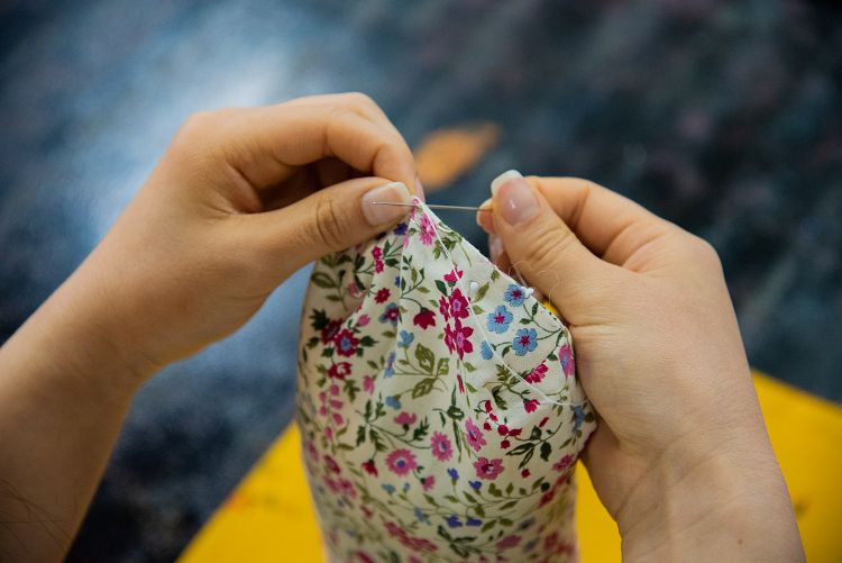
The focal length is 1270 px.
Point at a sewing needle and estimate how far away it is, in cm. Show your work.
Position in the image: (432, 206)
Edges: (372, 202), (490, 209)
Apparent span = sqrt((490 - 372)**2 + (209 - 202)**2) = 118 px
True span ~ 4.7 cm
Depth = focal length * true span / apparent span = 1270 * 4.7 / 118 = 50.6 cm
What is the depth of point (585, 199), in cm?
53.8
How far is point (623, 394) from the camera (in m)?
0.490
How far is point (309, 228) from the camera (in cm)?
51.1
